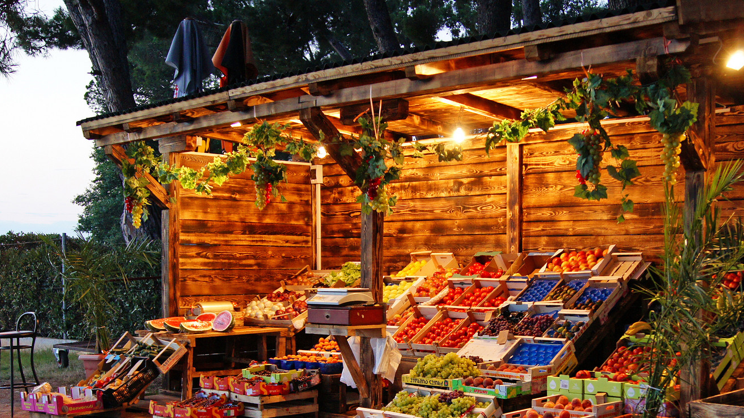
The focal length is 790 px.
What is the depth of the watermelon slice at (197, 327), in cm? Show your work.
Endpoints: (179, 327), (212, 326)
Real size ≈ 36.0 cm
Apparent size = sqrt((212 - 179)^2 + (327 - 326)^2) = 33 px
Distance = focal length * real size / apparent size = 790 * 36.0 / 33 = 861.8 cm
